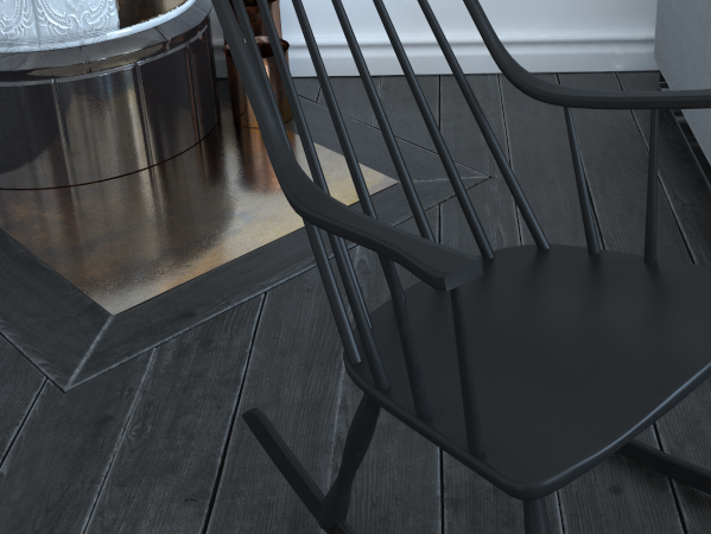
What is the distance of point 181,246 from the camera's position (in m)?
2.28

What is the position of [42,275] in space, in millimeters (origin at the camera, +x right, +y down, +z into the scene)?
(-632, 12, 2212)

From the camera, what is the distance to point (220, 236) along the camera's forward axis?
7.54 ft

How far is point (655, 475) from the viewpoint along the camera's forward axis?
5.29ft

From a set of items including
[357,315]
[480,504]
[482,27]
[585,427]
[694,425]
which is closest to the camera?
[585,427]

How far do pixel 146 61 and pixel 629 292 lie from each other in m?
1.49

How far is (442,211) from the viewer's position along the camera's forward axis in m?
2.34

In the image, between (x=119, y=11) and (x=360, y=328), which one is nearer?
(x=360, y=328)

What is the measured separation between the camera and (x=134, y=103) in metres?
2.51

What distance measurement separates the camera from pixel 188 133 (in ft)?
8.75

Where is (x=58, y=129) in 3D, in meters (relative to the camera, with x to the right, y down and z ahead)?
(-0.68, -0.32, 2.46)

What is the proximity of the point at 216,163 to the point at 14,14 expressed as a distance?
58cm

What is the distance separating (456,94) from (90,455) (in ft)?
5.12

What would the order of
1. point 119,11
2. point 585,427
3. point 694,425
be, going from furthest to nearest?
point 119,11
point 694,425
point 585,427

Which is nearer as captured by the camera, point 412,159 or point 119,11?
point 119,11

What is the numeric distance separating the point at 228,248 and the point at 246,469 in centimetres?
67

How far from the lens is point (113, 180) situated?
2.55 meters

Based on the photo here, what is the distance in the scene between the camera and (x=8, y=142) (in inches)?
97.6

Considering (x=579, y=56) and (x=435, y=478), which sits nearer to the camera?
(x=435, y=478)

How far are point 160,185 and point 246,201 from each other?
231mm

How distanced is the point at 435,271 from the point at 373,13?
2145 millimetres

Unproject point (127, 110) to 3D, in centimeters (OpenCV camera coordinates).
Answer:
(-54, -37, 250)

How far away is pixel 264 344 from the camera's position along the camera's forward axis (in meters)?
1.96
